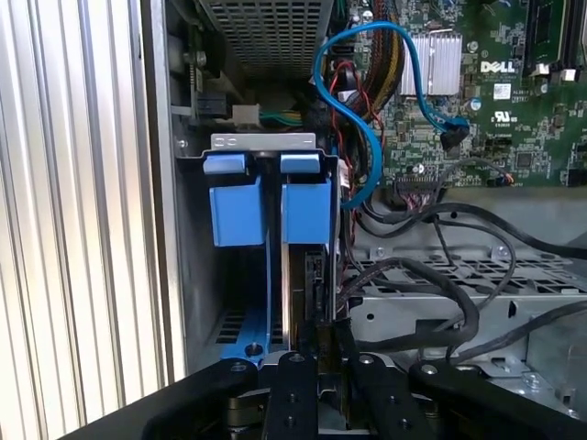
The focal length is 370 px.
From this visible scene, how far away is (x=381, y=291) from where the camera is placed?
0.236 metres

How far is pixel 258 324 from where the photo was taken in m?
0.233

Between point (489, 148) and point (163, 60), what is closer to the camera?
point (163, 60)

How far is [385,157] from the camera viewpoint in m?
0.287

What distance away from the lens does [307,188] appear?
0.510 ft

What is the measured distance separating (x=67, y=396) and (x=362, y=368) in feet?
1.133

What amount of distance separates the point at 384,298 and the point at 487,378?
7.7cm

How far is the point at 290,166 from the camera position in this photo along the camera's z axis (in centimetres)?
15.2

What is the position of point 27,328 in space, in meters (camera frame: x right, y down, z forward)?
(-0.240, 0.094, 0.324)

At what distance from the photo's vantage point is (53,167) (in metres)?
0.303

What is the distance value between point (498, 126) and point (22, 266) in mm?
418

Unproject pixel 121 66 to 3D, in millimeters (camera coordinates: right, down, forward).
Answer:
(-140, -130, 294)

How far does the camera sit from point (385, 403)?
8.4cm

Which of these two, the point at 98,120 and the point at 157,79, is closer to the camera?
the point at 157,79

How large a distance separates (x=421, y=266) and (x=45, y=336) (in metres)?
0.331

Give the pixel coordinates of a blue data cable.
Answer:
(377, 160)

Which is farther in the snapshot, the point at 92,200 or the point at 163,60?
the point at 92,200

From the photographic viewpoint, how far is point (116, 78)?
0.295m
